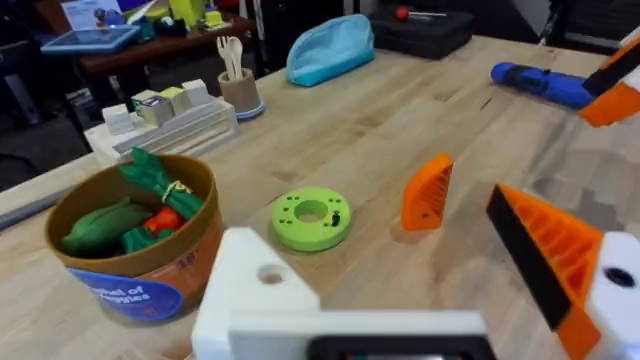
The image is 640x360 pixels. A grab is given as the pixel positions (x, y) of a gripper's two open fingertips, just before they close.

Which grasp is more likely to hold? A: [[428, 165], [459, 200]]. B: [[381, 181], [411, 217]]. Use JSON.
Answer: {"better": "A", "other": "misses"}

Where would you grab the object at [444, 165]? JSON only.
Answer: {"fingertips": [[393, 186], [466, 182]]}

